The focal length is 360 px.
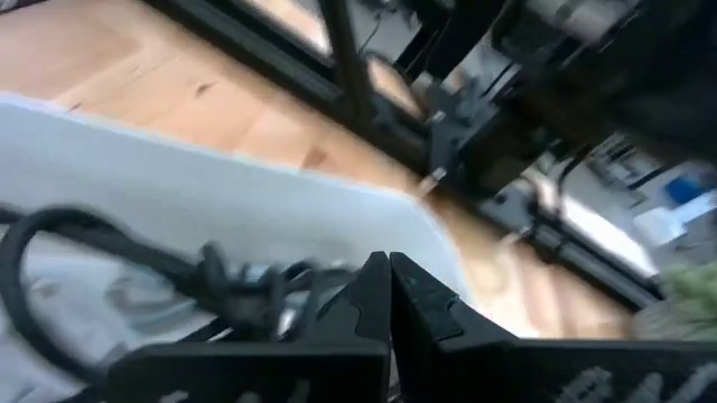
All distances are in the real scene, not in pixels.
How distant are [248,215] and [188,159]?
3.5 centimetres

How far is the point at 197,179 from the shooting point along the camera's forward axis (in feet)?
0.43

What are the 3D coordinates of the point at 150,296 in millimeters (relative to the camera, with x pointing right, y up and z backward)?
(-88, -39, -153)

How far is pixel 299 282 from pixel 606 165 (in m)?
4.43

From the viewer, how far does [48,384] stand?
12.0 cm

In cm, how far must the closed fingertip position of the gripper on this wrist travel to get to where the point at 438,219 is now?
22.3

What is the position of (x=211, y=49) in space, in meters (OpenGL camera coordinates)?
(-0.118, 0.125, -0.292)

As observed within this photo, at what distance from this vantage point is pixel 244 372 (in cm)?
3.4

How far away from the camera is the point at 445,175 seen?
0.33 metres

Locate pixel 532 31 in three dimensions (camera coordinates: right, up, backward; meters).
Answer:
(0.074, 0.072, -0.150)

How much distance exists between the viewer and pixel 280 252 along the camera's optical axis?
17.1 cm

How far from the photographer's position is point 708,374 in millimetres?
35

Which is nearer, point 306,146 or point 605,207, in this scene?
point 306,146

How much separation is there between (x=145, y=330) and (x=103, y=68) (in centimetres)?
17.4

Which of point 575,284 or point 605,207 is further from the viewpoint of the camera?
point 605,207

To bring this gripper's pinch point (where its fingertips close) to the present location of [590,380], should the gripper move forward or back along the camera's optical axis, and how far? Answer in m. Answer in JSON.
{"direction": "back", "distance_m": 0.074}

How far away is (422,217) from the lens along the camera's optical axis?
0.564ft

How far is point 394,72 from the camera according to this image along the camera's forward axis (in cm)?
44.0

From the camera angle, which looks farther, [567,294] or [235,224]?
[567,294]

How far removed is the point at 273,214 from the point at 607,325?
1.260 feet

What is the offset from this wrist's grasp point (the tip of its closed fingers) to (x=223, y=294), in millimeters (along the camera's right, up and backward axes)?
(-55, -12, -11)

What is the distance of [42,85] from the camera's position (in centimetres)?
19.6

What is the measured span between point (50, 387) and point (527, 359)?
0.501ft

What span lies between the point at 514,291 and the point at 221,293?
276 millimetres

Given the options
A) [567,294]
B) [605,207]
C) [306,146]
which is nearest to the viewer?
[306,146]

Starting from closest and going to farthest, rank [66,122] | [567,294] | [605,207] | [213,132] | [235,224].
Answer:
[66,122] → [235,224] → [213,132] → [567,294] → [605,207]

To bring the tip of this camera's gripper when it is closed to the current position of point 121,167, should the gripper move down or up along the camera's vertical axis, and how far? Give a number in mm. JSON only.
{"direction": "up", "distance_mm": 30}
